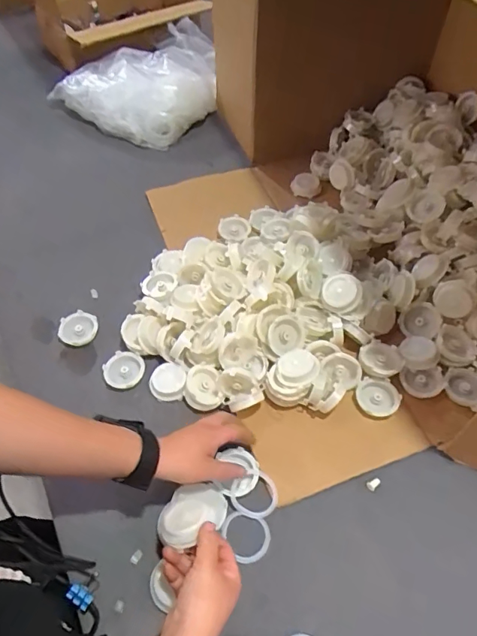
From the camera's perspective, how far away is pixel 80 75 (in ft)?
3.49

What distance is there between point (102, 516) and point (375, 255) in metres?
0.58

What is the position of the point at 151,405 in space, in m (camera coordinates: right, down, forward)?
(-0.125, 0.125, 0.672)

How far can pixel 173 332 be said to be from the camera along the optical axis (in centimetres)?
69.4

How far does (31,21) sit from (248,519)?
1527mm

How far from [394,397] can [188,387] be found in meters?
0.29

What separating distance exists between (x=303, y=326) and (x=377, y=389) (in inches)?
5.35

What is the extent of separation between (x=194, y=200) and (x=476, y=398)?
627mm

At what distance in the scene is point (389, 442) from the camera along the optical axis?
24.54 inches

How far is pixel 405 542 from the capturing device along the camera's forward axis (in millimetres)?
550

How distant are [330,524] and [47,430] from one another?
35.3 centimetres

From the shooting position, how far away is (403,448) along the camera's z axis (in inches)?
24.39

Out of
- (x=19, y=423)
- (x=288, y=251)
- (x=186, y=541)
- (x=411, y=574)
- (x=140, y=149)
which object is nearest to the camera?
(x=19, y=423)

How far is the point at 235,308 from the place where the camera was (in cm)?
69.5

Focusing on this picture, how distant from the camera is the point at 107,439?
1.555 feet

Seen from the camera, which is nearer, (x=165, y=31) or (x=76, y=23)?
(x=165, y=31)

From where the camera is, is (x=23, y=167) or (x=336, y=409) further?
(x=23, y=167)

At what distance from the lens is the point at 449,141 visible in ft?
2.67

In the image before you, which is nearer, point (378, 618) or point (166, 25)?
point (378, 618)

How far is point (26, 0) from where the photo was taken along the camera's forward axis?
55.68 inches

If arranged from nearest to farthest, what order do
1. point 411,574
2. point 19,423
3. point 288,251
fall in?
point 19,423
point 411,574
point 288,251

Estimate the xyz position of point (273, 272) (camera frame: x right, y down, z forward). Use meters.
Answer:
(0.052, -0.068, 0.706)

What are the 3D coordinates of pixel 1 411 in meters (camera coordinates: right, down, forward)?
(-0.205, 0.081, 0.407)
